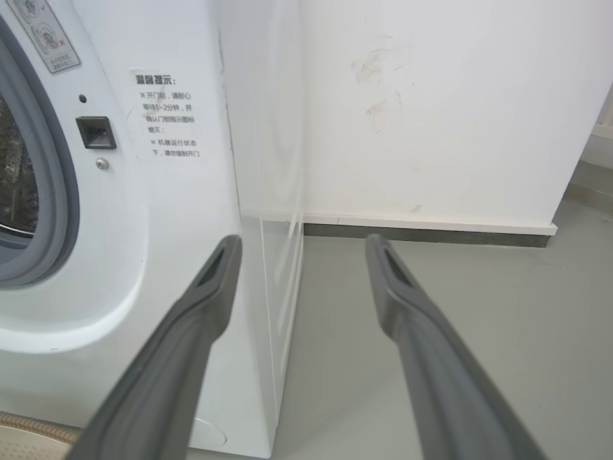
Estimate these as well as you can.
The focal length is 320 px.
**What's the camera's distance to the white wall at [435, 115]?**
74.3 cm

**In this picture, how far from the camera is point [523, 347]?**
62.1 cm

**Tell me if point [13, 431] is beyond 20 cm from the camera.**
Yes

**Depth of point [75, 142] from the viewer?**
21.5 cm

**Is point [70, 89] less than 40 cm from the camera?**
Yes

